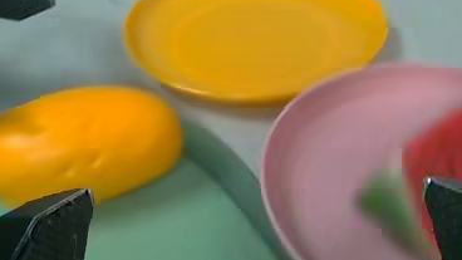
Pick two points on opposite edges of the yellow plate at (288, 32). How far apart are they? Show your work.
Real size ~ 19.5 cm
Opposite edges: (126, 32), (387, 32)
Size in pixels = 387 - 126 = 261 px
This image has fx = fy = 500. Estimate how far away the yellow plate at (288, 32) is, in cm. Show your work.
Distance from the camera = focal length * real size / size in pixels = 500 * 19.5 / 261 = 37.4 cm
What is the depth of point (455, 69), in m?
0.315
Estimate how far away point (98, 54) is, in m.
0.382
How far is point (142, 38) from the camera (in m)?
0.384
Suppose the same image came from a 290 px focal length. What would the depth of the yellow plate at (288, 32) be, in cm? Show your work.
Distance from the camera = focal length * real size / size in pixels = 290 * 19.5 / 261 = 21.7 cm
